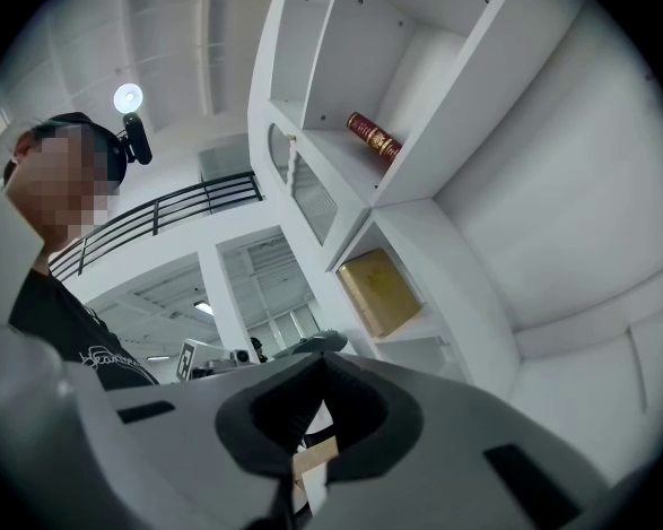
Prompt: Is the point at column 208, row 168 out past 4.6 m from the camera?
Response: no

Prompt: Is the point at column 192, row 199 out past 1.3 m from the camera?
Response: yes

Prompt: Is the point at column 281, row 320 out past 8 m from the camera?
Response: no

